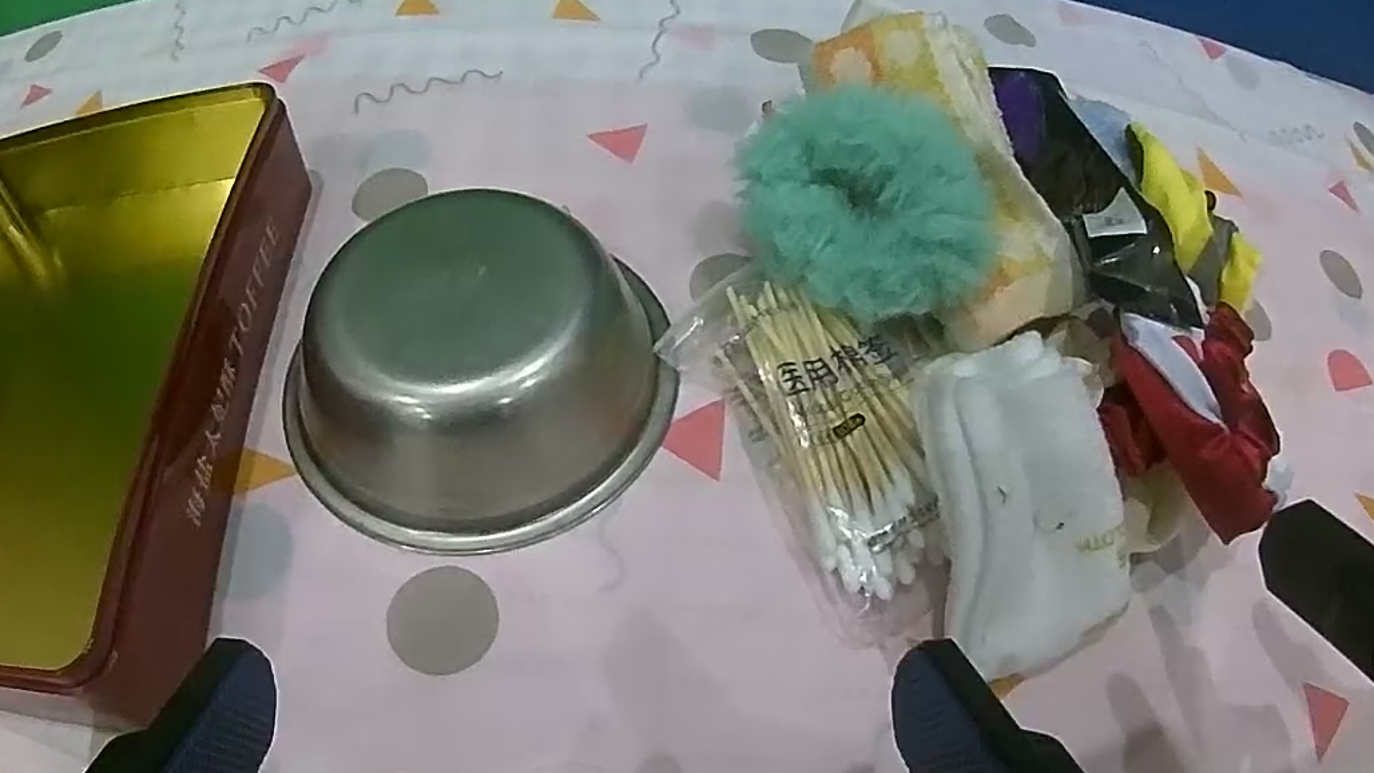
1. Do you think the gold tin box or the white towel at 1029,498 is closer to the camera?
white towel
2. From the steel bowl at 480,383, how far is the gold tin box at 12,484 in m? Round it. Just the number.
0.19
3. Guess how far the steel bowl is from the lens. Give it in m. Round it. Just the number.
0.22
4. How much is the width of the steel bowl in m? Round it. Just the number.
0.11
